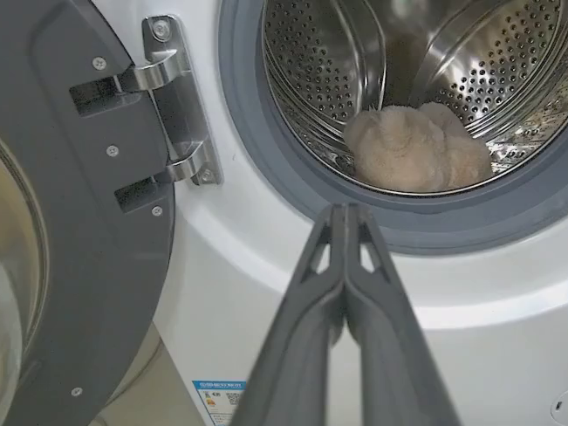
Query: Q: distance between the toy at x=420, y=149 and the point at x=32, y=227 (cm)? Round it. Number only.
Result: 39
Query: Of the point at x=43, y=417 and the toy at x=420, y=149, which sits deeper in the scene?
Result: toy at x=420, y=149
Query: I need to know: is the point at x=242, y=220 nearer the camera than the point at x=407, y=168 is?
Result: Yes.
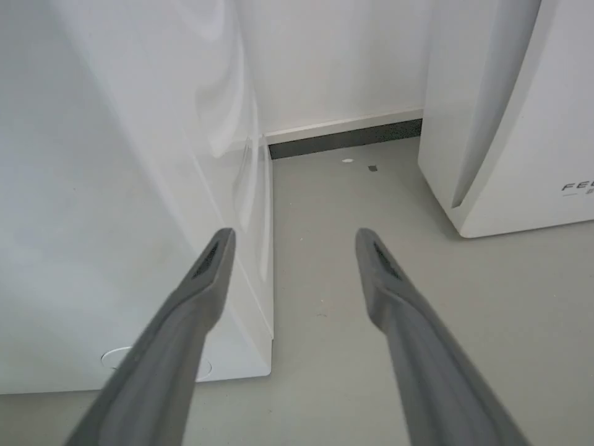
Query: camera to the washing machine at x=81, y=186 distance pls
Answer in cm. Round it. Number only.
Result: 16
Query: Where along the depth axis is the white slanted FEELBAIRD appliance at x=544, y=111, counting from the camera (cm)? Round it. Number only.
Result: 32
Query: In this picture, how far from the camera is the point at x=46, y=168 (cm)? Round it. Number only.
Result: 15
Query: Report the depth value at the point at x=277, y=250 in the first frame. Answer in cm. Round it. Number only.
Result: 43
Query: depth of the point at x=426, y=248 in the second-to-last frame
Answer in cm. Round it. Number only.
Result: 39
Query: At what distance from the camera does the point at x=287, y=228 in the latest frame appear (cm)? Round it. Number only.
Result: 58
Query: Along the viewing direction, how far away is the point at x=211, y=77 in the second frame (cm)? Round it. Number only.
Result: 30
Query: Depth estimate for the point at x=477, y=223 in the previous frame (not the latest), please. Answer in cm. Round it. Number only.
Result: 38
